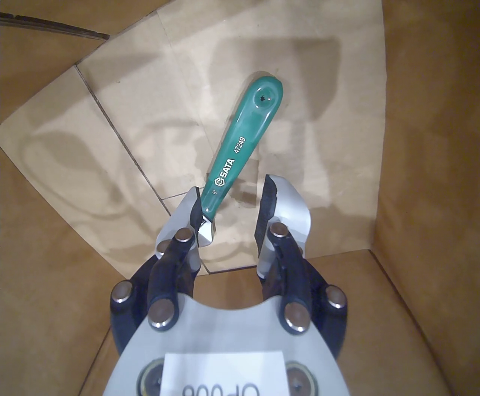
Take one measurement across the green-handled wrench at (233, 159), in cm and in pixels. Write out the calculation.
Real size ~ 1.9 cm
Edges: (218, 152), (244, 165)
Size in pixels = sqrt((244 - 218)**2 + (165 - 152)**2) = 29 px
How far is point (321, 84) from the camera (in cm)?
10.1
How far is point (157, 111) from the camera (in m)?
0.11
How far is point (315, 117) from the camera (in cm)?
11.1
